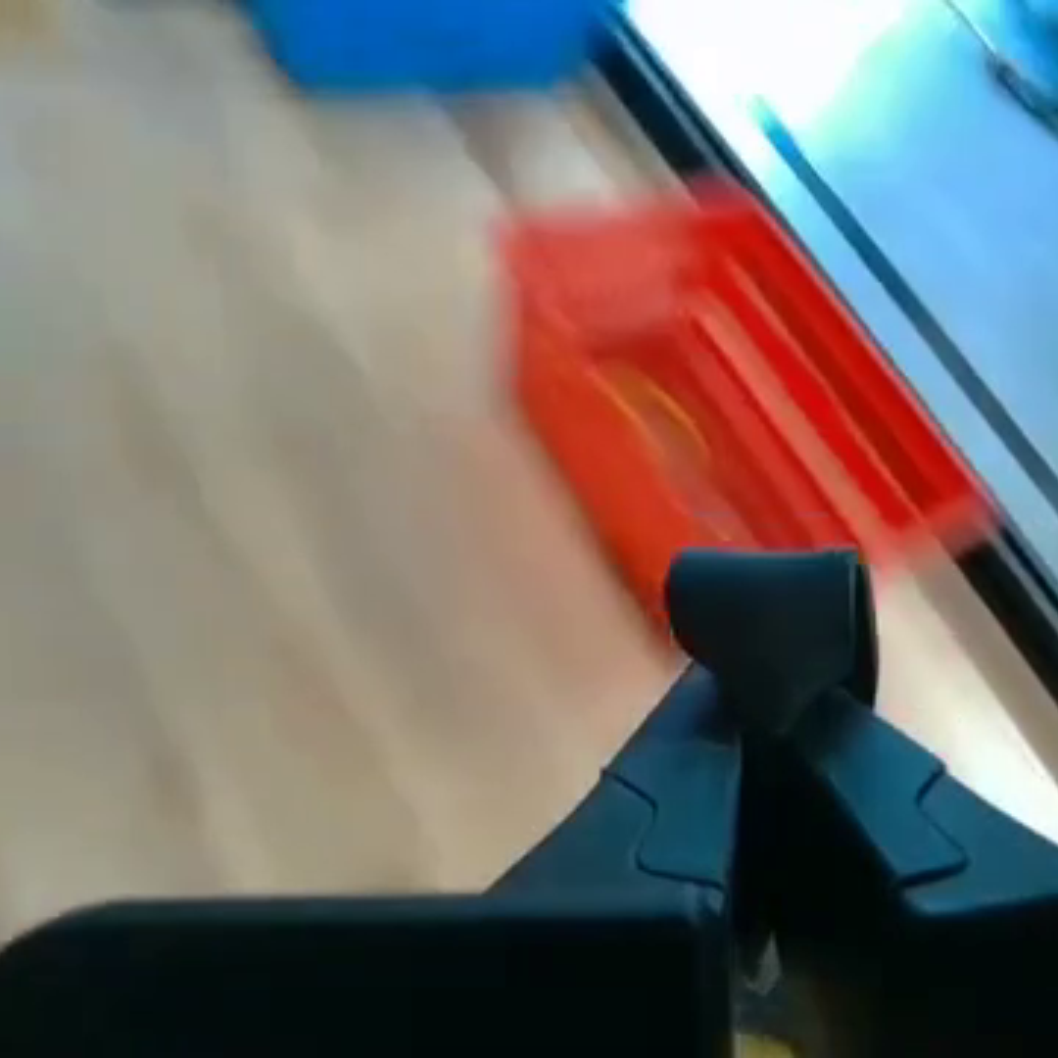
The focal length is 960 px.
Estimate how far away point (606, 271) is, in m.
0.336
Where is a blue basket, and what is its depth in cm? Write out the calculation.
Position in the image: (357, 45)
Opposite edges: (268, 45), (592, 45)
Apparent size = 592 − 268 = 324 px
Real size ≈ 13.4 cm
Distance from the camera = focal length × real size ÷ apparent size = 960 × 13.4 ÷ 324 = 39.7 cm
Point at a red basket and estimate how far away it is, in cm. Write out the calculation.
Position in the image: (727, 421)
Opposite edges: (574, 491), (848, 318)
Apparent size = √((848 − 574)² + (491 − 318)²) = 324 px
Real size ≈ 11.7 cm
Distance from the camera = focal length × real size ÷ apparent size = 960 × 11.7 ÷ 324 = 34.7 cm
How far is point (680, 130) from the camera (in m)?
0.435
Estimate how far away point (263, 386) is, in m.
0.302
